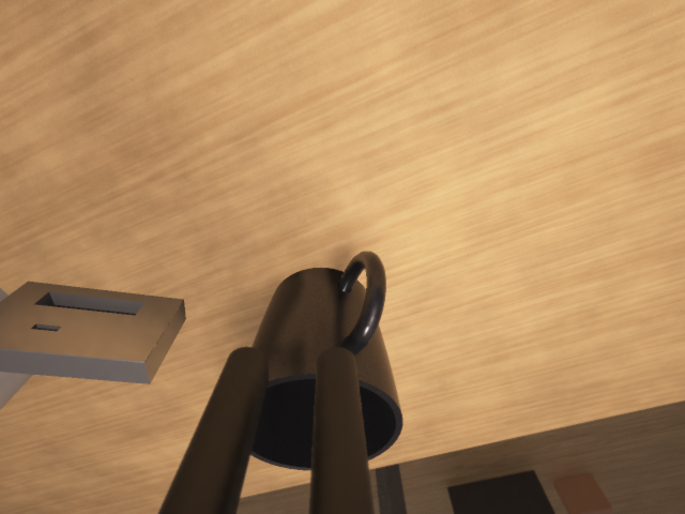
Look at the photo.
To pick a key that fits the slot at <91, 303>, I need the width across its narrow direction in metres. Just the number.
0.014
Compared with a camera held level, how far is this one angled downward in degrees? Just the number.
57
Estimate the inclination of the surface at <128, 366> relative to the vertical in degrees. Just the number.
89
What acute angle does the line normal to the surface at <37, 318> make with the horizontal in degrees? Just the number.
1
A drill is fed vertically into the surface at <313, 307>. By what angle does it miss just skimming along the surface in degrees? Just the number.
5
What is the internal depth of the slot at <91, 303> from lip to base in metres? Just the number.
0.012
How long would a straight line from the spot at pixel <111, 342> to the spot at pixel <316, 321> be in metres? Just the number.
0.133
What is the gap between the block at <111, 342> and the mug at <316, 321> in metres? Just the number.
0.060
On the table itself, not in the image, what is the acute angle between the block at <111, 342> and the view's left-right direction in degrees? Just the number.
10
